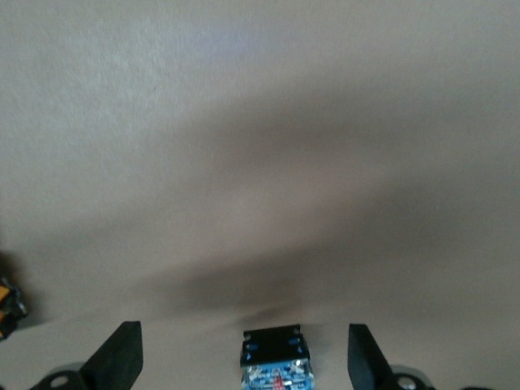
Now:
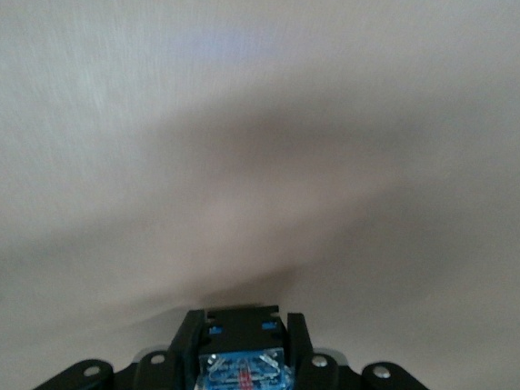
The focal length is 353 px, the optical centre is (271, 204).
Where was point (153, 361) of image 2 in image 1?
on the gripper
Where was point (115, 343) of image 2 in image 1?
[153, 355]
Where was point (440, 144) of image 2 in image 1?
[431, 183]
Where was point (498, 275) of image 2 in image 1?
[486, 294]
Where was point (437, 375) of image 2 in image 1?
[434, 381]
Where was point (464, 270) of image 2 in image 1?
[455, 290]
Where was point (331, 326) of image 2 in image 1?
[339, 339]
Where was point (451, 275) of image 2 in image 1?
[444, 294]
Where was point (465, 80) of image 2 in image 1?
[451, 129]
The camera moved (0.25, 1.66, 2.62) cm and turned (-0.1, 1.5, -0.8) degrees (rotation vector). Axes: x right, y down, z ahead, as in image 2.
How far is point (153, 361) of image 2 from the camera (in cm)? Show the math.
Match in image 1: it moves with the camera, so can't triangulate
Estimated depth ~ 11.6 cm
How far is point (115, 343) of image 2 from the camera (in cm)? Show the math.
Match in image 1: (153, 355)
Lens distortion: small
Without the rotation = (153, 355) rotated by (0.1, -1.5, 0.8) degrees = (141, 354)
Disparity in x = 141 - 115 = 26 px
Pixels from centre = 141 - 271 = -130 px
Depth = (focal length * move right - pixels from centre * move ahead) / disparity = (353 * 0.25 - (-130) * 2.62) / 26 = (88.25 - (-340.6)) / 26 = 428.85 / 26 = 16.5 cm
